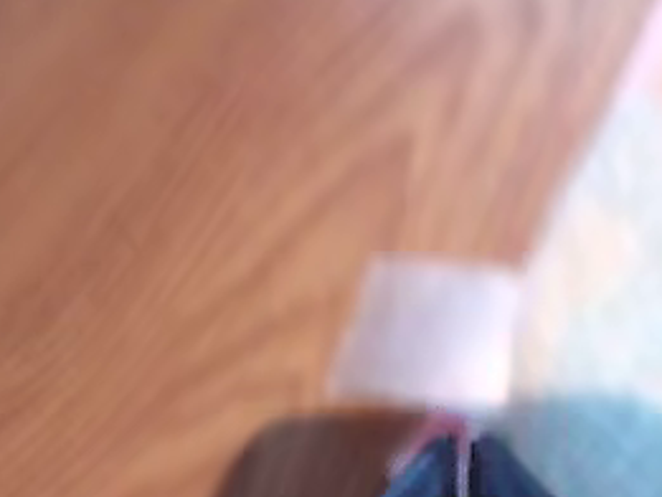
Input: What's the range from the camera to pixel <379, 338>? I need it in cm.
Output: 23
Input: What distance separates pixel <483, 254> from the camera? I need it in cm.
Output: 23
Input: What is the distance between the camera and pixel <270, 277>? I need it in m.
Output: 0.24
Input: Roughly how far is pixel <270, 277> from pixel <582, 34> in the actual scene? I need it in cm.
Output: 9
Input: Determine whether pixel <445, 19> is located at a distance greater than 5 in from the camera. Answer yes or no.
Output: yes
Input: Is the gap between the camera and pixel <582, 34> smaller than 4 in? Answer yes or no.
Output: no
